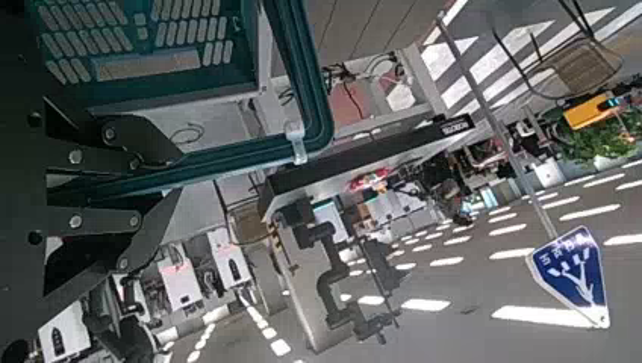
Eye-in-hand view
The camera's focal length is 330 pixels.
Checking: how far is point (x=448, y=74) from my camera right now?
Approx. 3.40 meters.
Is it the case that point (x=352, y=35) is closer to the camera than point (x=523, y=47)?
Yes.
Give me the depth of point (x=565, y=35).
Approx. 3.38 meters.
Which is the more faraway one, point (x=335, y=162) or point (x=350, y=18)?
Point (x=335, y=162).
